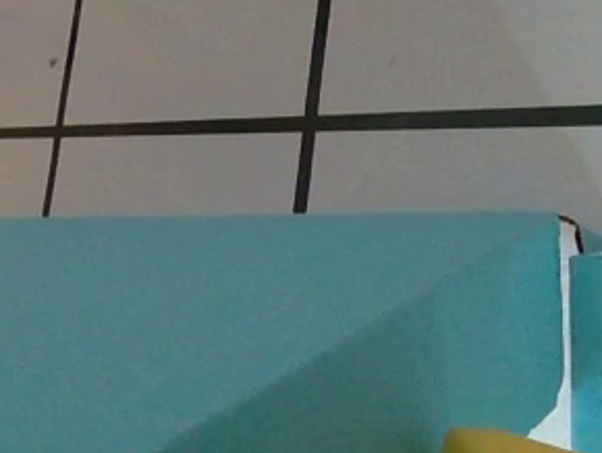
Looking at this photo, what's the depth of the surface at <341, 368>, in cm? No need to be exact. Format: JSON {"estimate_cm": 9}
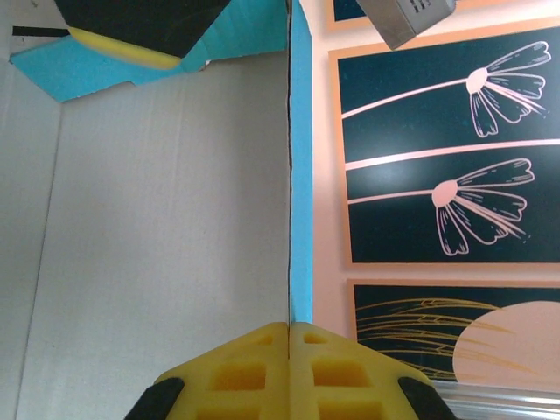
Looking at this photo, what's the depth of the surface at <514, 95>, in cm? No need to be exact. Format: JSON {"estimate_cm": 41}
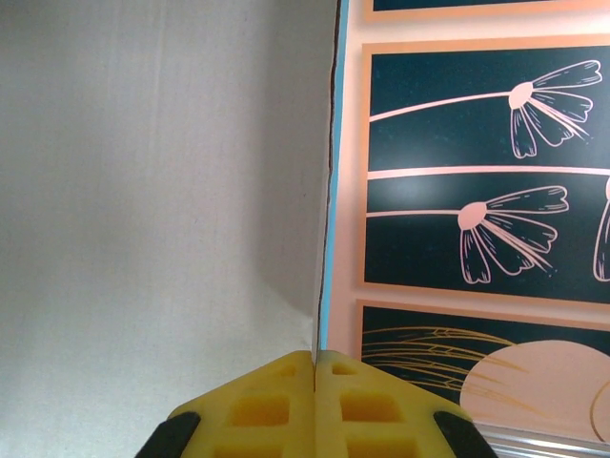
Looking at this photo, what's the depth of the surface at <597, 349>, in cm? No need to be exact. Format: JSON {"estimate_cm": 52}
